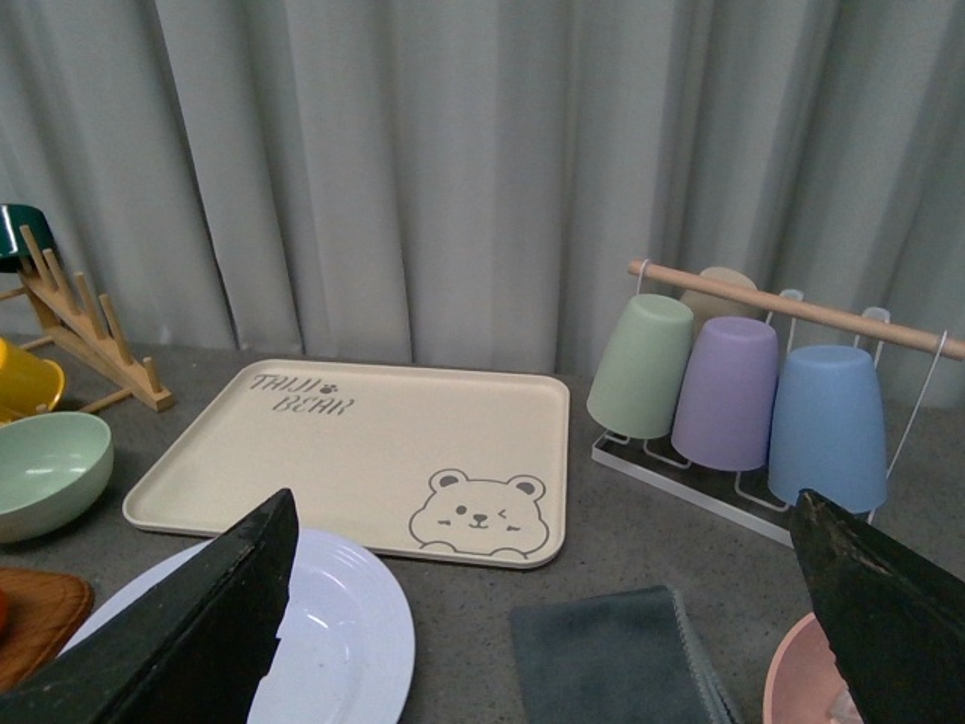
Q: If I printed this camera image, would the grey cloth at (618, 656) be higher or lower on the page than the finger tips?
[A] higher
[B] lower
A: B
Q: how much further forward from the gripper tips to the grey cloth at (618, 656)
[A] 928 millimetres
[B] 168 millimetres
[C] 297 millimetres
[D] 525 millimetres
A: B
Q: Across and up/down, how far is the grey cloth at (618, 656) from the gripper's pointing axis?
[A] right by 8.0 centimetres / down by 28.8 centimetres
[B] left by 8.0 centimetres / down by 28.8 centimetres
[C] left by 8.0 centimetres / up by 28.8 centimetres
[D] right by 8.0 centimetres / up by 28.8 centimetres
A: A
